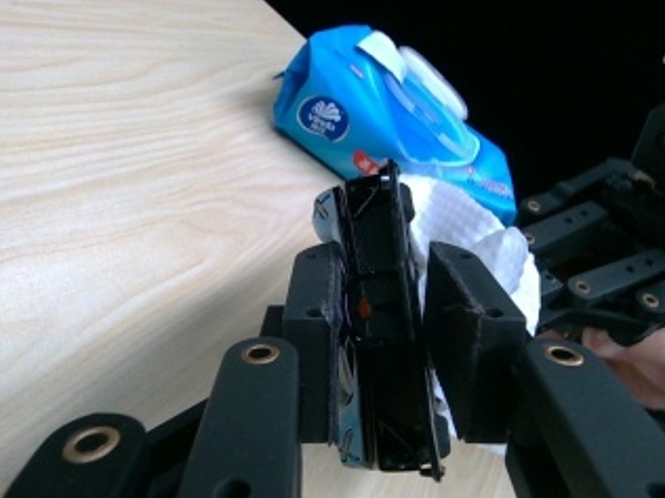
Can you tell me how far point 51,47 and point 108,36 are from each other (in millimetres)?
46

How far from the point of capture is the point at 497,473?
0.232 meters

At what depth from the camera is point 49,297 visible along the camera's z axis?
16.5 cm

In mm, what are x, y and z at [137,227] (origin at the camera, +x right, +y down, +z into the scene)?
(-88, -10, 208)

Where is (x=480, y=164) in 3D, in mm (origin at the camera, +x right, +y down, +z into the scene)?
(119, -67, 363)

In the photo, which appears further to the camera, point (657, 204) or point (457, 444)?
point (457, 444)

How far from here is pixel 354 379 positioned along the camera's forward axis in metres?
0.093

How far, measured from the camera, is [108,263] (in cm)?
18.7

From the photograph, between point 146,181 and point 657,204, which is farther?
point 146,181

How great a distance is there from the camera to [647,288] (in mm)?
148

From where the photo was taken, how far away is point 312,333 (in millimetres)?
75

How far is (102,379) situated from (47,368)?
1.7 cm

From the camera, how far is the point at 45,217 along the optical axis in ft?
0.607

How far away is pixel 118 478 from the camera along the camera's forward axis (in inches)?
2.00

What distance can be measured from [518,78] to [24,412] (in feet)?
1.671

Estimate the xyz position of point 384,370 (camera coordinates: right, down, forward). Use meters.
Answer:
(0.010, 0.025, 0.092)

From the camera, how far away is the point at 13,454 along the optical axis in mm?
130

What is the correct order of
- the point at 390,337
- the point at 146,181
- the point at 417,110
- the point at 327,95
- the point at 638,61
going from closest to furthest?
the point at 390,337 < the point at 146,181 < the point at 327,95 < the point at 417,110 < the point at 638,61

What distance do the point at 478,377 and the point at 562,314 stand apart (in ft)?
0.298

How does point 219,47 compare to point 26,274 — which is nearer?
point 26,274

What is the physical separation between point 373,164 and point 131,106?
156 millimetres

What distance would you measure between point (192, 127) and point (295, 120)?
0.072 meters

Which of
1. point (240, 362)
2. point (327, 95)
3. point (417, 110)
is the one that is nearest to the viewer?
point (240, 362)
